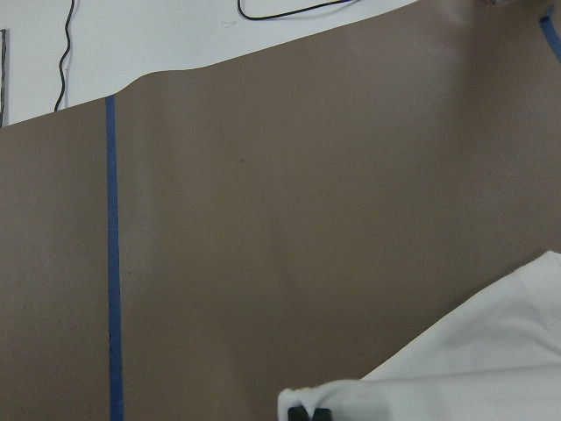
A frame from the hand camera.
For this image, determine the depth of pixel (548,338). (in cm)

Maybe 25 cm.

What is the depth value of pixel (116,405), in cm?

I'd estimate 29 cm.

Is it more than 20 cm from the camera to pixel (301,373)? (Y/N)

Y

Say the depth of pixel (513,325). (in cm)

About 26 cm from the camera.

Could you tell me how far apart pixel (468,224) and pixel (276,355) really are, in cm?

Approximately 16 cm.

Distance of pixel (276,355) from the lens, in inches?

That's 11 in.

